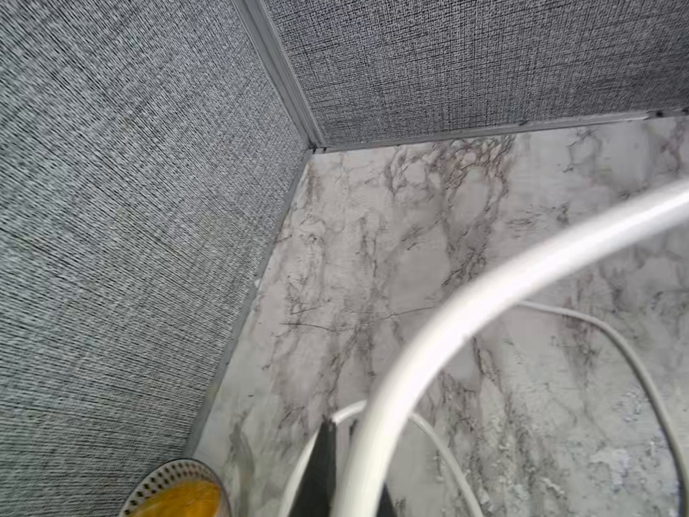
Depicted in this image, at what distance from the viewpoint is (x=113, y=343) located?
0.379 m

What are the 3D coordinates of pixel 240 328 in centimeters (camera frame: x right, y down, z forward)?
(-18.7, 11.9, 53.0)

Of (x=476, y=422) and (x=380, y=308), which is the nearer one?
(x=476, y=422)

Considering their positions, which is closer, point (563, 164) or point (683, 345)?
point (683, 345)

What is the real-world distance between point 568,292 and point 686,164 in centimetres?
24.6

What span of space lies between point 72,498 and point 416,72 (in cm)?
79.3

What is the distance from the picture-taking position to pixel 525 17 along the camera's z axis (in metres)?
0.476

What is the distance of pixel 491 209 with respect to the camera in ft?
1.600

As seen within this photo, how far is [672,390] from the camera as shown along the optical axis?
0.316m

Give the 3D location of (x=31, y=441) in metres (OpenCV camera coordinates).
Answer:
(-0.341, 0.186, 0.311)

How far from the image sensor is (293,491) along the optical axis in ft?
1.230

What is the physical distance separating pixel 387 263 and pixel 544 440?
0.937 feet

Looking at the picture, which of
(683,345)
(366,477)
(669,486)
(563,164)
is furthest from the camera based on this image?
(563,164)

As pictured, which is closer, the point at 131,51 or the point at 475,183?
the point at 131,51

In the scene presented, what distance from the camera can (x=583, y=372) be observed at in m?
0.347

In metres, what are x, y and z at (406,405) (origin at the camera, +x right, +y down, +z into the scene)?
(0.013, 0.030, 0.065)

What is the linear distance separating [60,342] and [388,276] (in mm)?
430

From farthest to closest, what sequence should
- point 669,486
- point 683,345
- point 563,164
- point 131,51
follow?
1. point 563,164
2. point 131,51
3. point 683,345
4. point 669,486

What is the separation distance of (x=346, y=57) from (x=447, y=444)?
62.4 centimetres

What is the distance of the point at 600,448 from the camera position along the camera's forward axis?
12.23 inches

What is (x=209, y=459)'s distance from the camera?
1.414 ft

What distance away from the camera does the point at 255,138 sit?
586 millimetres

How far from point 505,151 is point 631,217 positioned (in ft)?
1.753
